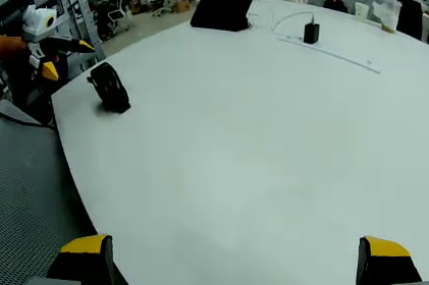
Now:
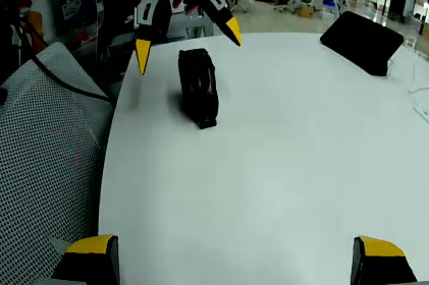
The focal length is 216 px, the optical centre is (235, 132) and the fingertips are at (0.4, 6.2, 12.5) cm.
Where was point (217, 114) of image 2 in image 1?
[128, 99]
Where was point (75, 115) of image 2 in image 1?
[35, 142]
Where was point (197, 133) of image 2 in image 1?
[121, 118]
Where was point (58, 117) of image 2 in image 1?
[25, 145]
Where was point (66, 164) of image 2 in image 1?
[43, 174]
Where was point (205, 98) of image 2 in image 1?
[117, 93]
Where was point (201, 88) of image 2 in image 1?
[112, 85]
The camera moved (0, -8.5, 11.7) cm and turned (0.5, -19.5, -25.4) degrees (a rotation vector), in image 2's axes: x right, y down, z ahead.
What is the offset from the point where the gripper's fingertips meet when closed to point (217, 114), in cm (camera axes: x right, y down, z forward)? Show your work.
Match in image 1: (128, 99)
Lens distortion: too large to triangulate
Estimated depth ≈ 29.2 cm
Right of the camera = (x − centre x) × depth ÷ focal length = (217 − 235) × 29.2 ÷ 216 = -2.4 cm
Down from the camera = (y − centre y) × depth ÷ focal length = (114 − 132) × 29.2 ÷ 216 = -2.4 cm
From the fingertips = (right, down, depth) − fingertips = (-2.4, -2.4, 29.2) − (0.4, 6.2, 12.5) = (-2.8, -8.6, 16.7) cm
Would closing now pinch that exact spot? no
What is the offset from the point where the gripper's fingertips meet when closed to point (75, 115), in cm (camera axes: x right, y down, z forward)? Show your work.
Match in image 1: (35, 142)
Lens distortion: too large to triangulate
Estimated depth ≈ 24.3 cm
Right of the camera ≈ -22.3 cm
Down from the camera ≈ -2.4 cm
From the fingertips = (right, down, depth) − fingertips = (-22.3, -2.4, 24.3) − (0.4, 6.2, 12.5) = (-22.7, -8.6, 11.8) cm
Would closing now pinch that exact spot? no
